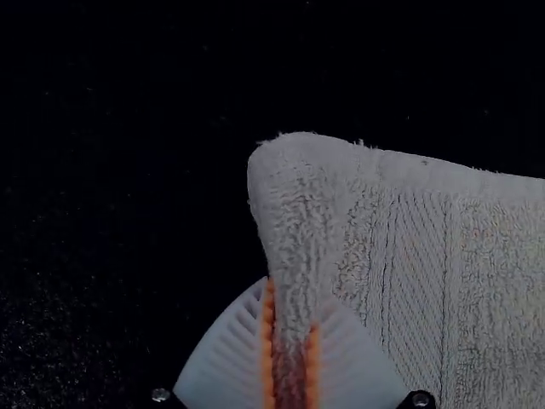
From the viewpoint of this photo, the spot at (x=338, y=287) is 12.3 cm away.
The estimated depth of the spot at (x=414, y=320) from the camera is 12.5 cm.
The distance from the camera to the spot at (x=527, y=388) is 12.1 cm.
Looking through the camera, the spot at (x=35, y=296) is about 10.0 cm away.
From the viewpoint of this photo, the spot at (x=433, y=286) is 12.7 cm away.
The actual distance between the spot at (x=433, y=286) and the spot at (x=352, y=286) is close to 2.4 cm.
Along the camera's viewing axis, the spot at (x=352, y=286) is 12.5 cm out.
